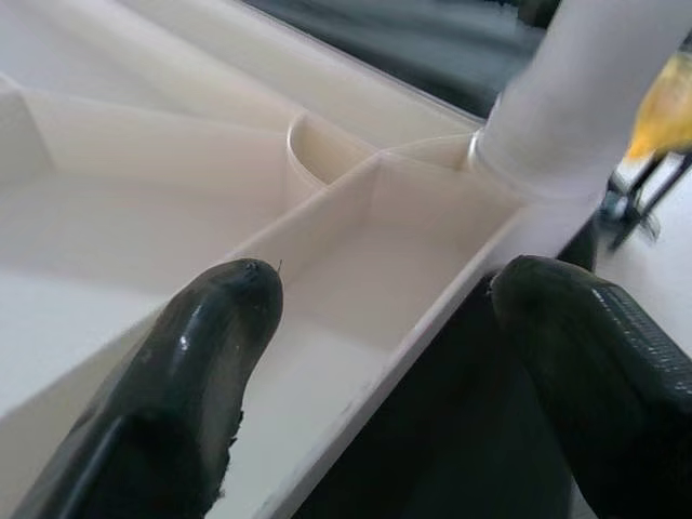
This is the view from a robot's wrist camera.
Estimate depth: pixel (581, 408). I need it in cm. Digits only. 6.9
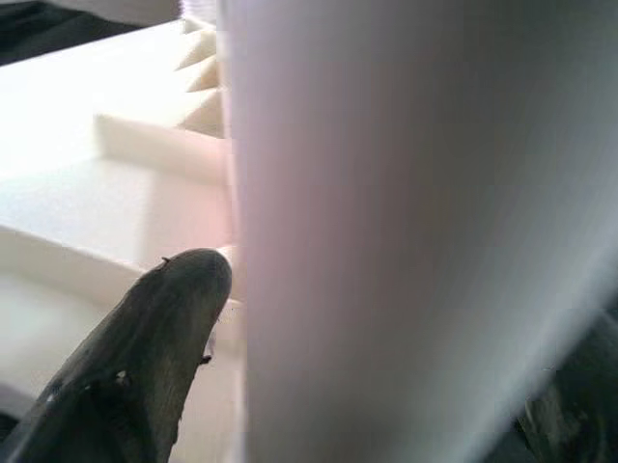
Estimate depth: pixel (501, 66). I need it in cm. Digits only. 5.7
